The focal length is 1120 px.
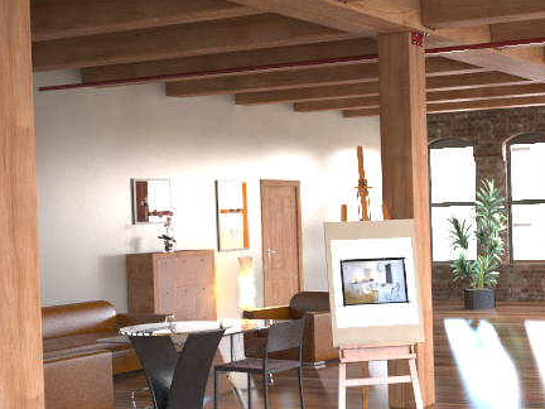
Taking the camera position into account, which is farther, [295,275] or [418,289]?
[295,275]

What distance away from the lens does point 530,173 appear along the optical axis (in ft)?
59.9

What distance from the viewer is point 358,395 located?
9857 millimetres

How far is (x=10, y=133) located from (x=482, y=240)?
13095 millimetres

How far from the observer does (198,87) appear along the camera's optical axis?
1388cm

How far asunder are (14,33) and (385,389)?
5.69 metres

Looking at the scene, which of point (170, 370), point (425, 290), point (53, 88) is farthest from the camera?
point (53, 88)

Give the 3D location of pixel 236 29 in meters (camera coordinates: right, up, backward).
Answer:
(-0.30, 1.53, -9.98)

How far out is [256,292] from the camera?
51.4ft

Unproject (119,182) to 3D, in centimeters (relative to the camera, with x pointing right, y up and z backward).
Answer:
(-177, 25, -1340)

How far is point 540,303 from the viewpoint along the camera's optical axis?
1796 centimetres

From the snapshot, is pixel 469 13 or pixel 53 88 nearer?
pixel 469 13

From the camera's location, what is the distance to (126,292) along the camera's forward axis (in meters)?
13.4

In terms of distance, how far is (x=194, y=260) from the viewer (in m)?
13.9

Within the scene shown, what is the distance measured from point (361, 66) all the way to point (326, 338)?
3097mm

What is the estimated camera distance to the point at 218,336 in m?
7.40

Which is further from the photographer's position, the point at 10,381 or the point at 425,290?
the point at 425,290

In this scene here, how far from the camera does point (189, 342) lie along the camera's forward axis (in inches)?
282

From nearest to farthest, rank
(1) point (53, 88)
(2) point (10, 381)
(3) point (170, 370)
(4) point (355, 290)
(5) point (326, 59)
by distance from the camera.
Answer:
(2) point (10, 381)
(3) point (170, 370)
(4) point (355, 290)
(5) point (326, 59)
(1) point (53, 88)

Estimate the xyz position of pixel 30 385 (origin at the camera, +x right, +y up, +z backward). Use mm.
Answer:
(-1147, -871, -5535)

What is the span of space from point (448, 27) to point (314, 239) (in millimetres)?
8171

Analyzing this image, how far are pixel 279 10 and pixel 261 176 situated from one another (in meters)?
7.86

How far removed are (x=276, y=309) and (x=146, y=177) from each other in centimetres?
241
